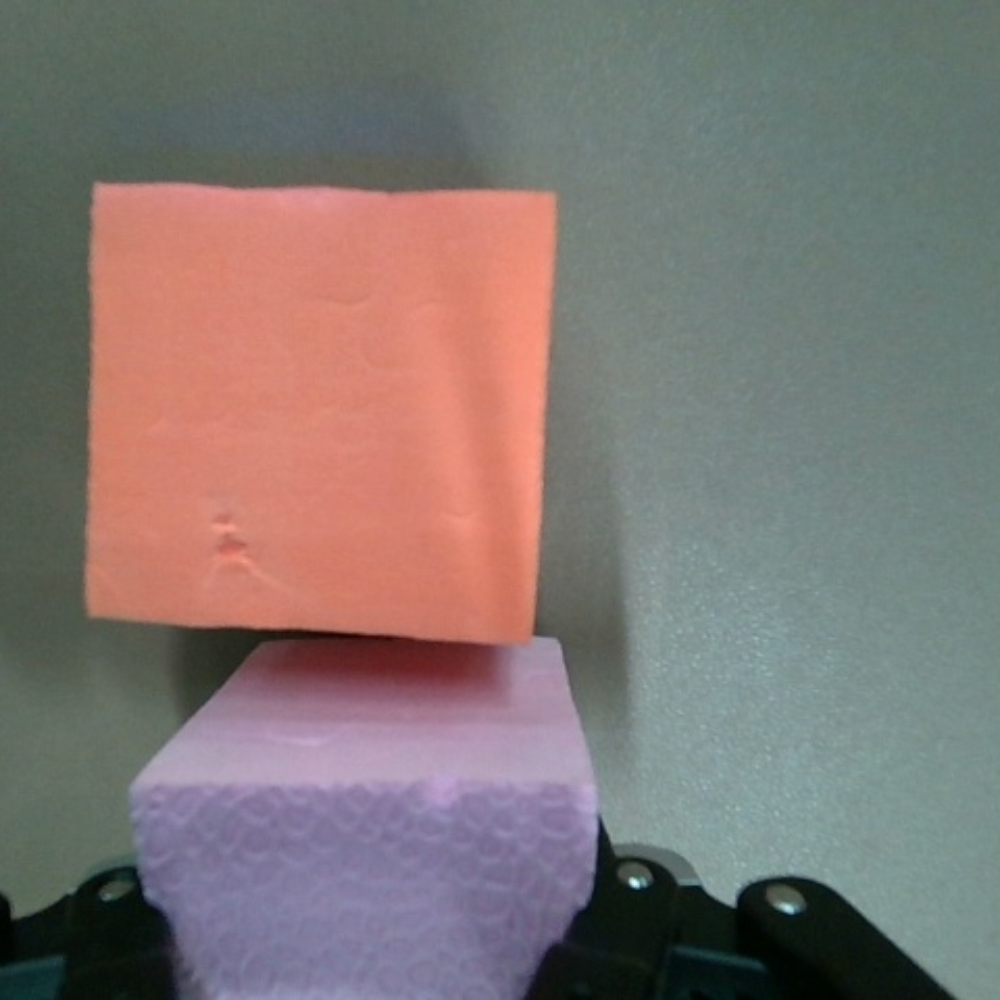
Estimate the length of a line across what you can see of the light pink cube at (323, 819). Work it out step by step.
Actual size ≈ 5.8 cm
Endpoints: (132, 819), (596, 819)
Size in the image = 596 − 132 = 464 px
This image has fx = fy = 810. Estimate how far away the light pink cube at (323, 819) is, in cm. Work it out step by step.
Distance = focal length × actual size / size in the image = 810 × 5.8 / 464 = 10.1 cm
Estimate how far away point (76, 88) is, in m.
0.16
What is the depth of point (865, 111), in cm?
15.4
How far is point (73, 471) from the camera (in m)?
0.17
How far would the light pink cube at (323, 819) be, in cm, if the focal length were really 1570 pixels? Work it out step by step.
Distance = focal length × actual size / size in the image = 1570 × 5.8 / 464 = 19.6 cm
